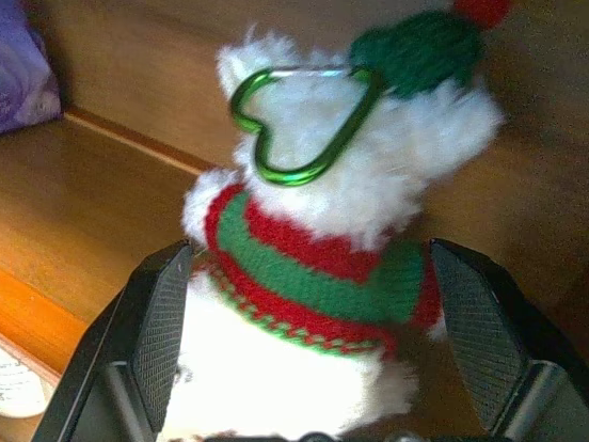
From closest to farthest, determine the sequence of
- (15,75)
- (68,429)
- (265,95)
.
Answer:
(68,429)
(265,95)
(15,75)

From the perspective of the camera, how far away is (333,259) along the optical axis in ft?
0.429

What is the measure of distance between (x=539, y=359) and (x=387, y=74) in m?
0.082

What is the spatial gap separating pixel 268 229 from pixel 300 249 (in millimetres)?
12

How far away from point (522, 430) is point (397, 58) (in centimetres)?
9.4

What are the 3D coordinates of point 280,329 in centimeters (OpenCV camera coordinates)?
(-0.5, 3.4, 13.3)

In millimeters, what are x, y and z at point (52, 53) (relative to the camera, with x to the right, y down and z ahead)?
(-195, -135, 332)

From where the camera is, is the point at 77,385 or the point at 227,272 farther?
the point at 227,272

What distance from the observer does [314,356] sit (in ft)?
0.433

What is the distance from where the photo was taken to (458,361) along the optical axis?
9.6cm

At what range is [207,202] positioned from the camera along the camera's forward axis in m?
0.150

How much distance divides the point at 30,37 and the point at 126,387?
33.5cm

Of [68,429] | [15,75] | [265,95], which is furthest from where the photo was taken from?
[15,75]

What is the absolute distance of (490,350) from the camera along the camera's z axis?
0.081 m

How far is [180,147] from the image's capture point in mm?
319

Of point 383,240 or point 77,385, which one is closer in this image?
point 77,385

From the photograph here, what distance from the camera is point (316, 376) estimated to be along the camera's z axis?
134mm

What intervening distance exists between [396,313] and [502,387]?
0.060 meters

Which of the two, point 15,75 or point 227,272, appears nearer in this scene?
point 227,272

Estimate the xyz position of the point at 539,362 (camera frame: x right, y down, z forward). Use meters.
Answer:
(0.040, 0.023, 0.069)

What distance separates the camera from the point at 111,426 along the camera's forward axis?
0.069 m

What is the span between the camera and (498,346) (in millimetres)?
78

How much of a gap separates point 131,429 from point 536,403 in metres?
0.071
